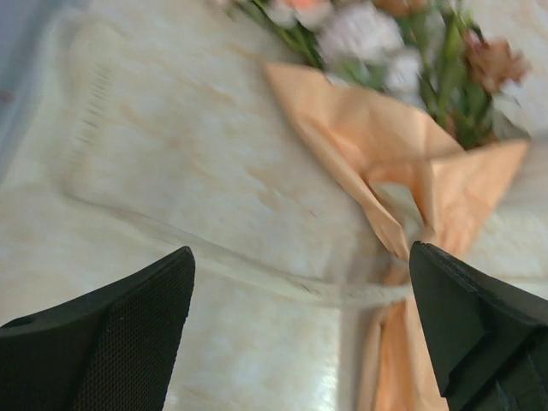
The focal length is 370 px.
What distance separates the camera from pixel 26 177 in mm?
318

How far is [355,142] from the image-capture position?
1.067ft

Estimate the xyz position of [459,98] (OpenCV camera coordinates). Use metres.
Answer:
(0.156, -0.091, 0.297)

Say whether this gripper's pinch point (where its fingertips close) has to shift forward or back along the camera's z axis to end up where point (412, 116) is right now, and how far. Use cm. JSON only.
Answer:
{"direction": "forward", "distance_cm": 13.1}

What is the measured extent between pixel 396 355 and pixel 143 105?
1.030 ft

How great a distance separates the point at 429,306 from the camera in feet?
0.405

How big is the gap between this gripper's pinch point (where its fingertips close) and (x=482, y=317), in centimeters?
7.4

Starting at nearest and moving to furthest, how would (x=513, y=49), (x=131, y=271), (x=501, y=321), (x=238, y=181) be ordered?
(x=501, y=321), (x=131, y=271), (x=238, y=181), (x=513, y=49)

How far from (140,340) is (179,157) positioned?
25.7 cm

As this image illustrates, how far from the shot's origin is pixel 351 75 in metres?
0.304

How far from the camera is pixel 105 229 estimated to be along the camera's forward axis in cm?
32.5

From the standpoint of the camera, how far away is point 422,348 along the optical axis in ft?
0.981

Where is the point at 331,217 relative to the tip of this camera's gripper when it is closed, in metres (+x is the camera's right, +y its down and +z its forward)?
(0.044, -0.007, 0.215)

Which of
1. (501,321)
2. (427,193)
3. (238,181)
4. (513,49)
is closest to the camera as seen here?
(501,321)

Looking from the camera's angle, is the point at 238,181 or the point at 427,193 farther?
the point at 238,181

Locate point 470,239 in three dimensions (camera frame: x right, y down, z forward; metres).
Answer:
(0.175, 0.030, 0.313)

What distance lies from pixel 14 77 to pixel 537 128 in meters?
0.567

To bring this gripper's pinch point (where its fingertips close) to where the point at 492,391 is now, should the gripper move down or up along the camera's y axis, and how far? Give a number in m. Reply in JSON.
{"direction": "down", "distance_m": 0.024}

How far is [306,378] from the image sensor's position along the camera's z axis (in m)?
0.344

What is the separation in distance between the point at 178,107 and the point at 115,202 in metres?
0.101

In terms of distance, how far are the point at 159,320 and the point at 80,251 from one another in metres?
0.240

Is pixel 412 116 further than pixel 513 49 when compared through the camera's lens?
No

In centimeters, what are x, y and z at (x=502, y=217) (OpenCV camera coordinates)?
(26.3, 1.3, 40.2)

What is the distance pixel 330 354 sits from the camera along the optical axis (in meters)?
0.350

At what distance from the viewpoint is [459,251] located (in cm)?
31.2

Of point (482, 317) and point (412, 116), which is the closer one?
point (482, 317)

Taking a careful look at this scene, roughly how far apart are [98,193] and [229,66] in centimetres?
16.6
